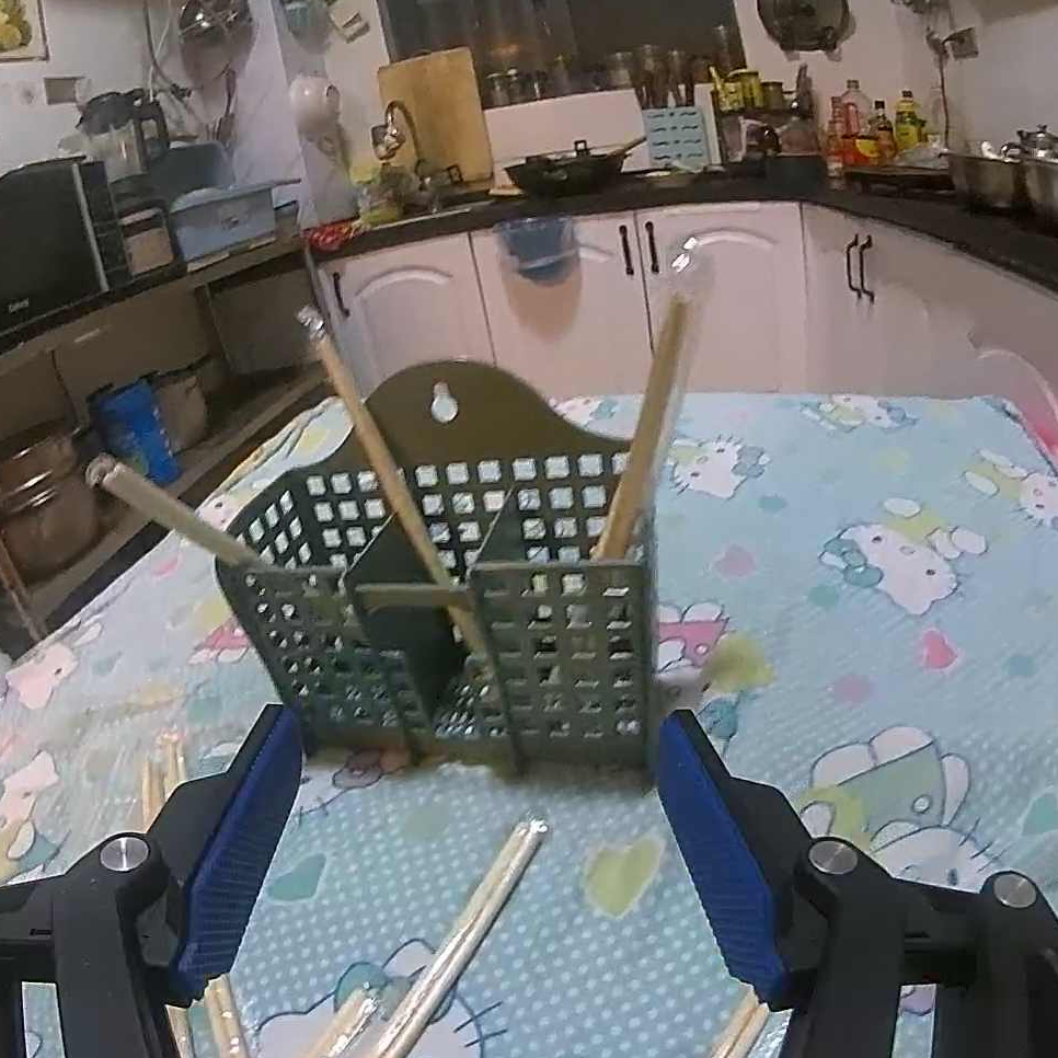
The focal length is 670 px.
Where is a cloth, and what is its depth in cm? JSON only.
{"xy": [907, 621], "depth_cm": 30.2}
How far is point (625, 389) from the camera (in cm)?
167.3
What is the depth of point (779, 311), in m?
1.45
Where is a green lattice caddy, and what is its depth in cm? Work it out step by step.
Location: (353, 631)
Edge pixels: (433, 364), (437, 754)
Size in the image = sqrt((437 - 433)^2 + (754 - 364)^2) = 390 px
Physical size ≈ 17.2 cm
Distance = focal length * physical size / size in the image = 670 * 17.2 / 390 = 29.5 cm
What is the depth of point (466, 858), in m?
0.25
